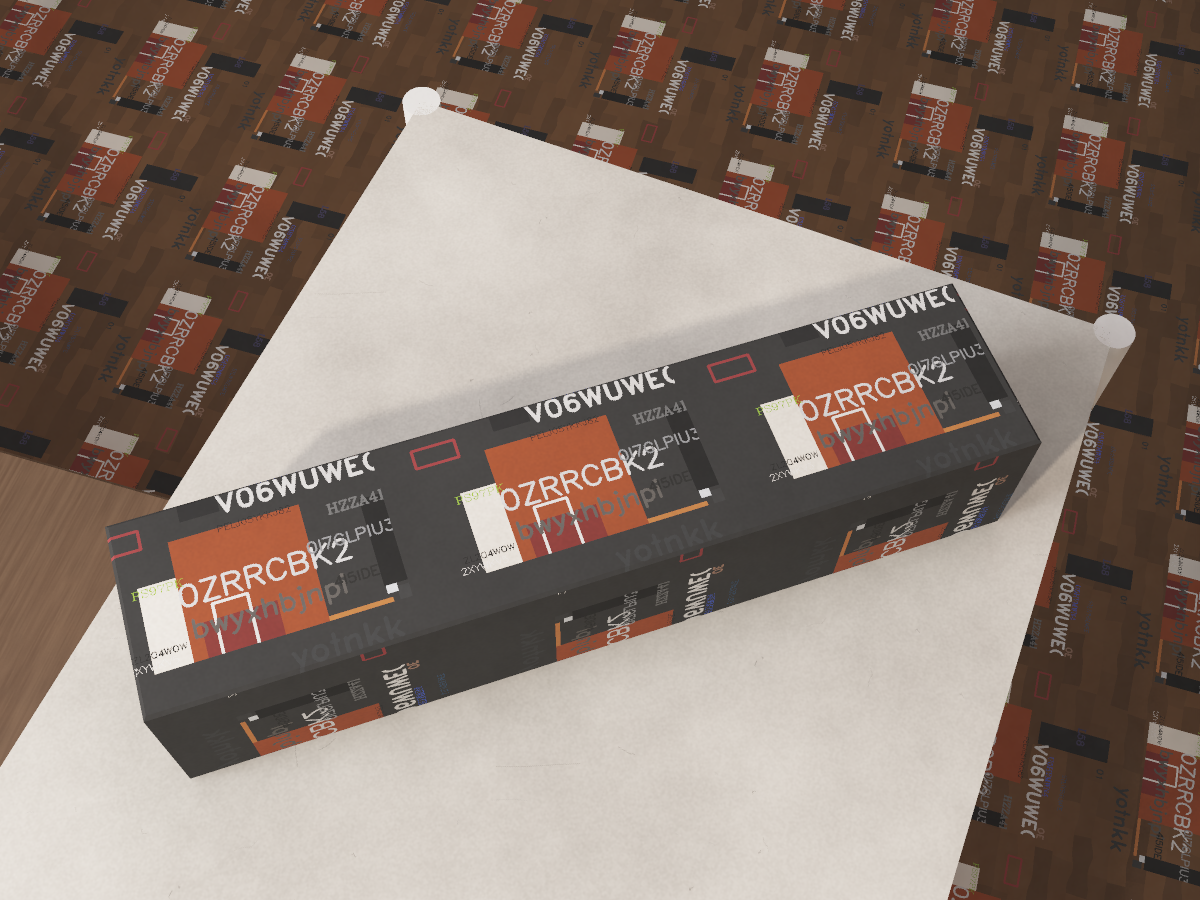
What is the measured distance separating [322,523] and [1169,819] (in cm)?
128.5

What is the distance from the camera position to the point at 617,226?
0.391 metres

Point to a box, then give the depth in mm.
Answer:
(561, 527), 303 mm

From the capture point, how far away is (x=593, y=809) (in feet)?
1.033

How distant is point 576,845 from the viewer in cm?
31.1

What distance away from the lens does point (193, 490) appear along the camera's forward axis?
1.153ft

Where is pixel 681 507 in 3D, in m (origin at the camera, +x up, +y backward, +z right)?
(-0.012, -0.306, 0.017)

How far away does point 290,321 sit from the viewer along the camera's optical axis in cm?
37.6

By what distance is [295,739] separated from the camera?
317 mm

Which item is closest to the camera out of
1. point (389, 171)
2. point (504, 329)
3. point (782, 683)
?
point (782, 683)

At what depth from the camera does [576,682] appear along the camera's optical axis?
0.329 meters

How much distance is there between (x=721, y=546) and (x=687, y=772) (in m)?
0.053

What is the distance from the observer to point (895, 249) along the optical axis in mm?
1710

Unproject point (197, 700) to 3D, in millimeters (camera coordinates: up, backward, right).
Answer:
(-49, -284, -79)

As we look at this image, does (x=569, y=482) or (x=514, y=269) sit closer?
(x=569, y=482)

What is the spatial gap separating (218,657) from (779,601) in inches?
5.05

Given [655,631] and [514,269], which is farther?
[514,269]

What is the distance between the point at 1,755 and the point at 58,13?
140.4cm
